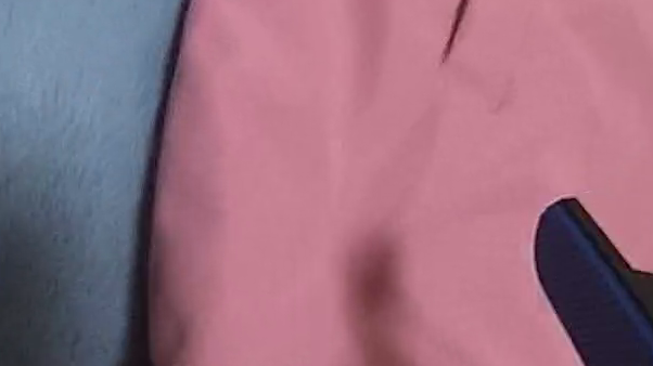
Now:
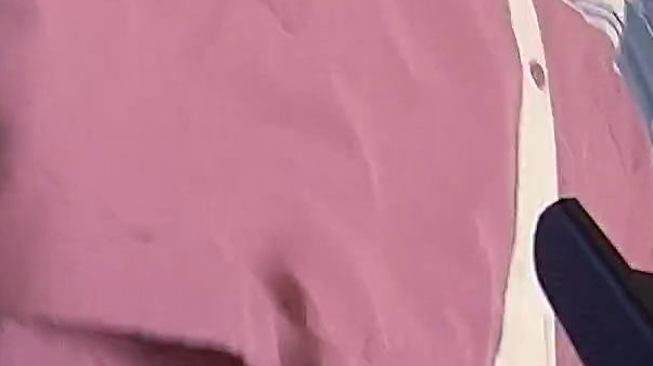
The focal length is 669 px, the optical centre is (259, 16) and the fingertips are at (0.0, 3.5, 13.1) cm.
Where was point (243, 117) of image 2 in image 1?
[455, 211]
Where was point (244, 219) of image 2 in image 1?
[446, 316]
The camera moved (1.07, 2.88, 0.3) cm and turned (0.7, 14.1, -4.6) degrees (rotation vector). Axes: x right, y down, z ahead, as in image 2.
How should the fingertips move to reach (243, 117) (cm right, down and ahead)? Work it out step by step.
Match in image 1: (455, 211)
Lens distortion: too large to triangulate
Depth by eye ≈ 17.3 cm
Right of the camera = (x - centre x) · depth / focal length = (243 - 259) · 17.3 / 669 = -0.4 cm
Down from the camera = (y - centre y) · depth / focal length = (117 - 16) · 17.3 / 669 = 2.6 cm
From the fingertips = (right, down, depth) - fingertips = (-0.4, 2.6, 17.3) - (0.0, 3.5, 13.1) = (-0.4, -0.9, 4.2) cm
Would the fingertips close on that exact spot? no
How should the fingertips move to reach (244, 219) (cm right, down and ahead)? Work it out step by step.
Match in image 1: (446, 316)
Lens distortion: too large to triangulate
Depth by eye ≈ 16.2 cm
Right of the camera ≈ -0.4 cm
Down from the camera ≈ 5.1 cm
From the fingertips = (right, down, depth) - fingertips = (-0.4, 5.1, 16.2) - (0.0, 3.5, 13.1) = (-0.4, 1.6, 3.1) cm
Would the fingertips close on that exact spot? no
